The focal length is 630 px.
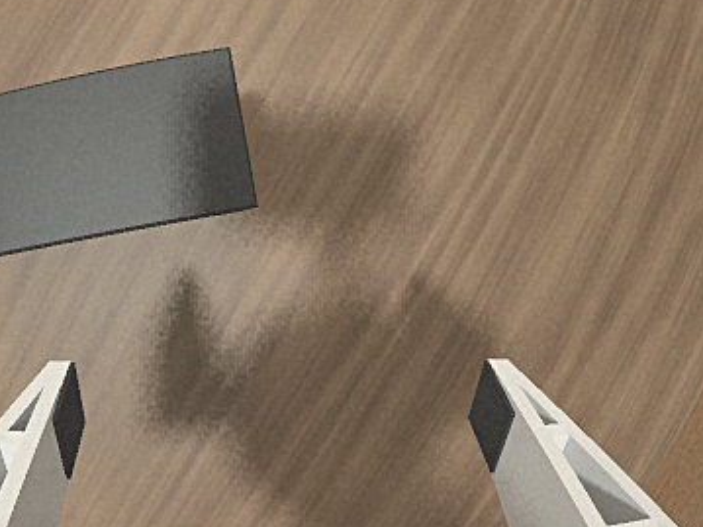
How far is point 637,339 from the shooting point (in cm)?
29.7

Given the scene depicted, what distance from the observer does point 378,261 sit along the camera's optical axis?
26.5 cm

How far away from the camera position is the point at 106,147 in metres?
0.147

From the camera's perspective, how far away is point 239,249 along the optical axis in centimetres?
25.2

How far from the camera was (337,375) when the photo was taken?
26.5 cm

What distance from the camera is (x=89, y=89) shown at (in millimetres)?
145

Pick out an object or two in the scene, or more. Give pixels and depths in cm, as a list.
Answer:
- box (73, 161): 14.6 cm

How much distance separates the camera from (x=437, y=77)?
26.5 centimetres

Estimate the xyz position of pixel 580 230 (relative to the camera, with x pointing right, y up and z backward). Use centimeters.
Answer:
(10.8, 1.6, -28.5)

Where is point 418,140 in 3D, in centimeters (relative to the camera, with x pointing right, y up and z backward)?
(2.9, 5.2, -26.5)

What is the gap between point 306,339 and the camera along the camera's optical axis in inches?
10.27
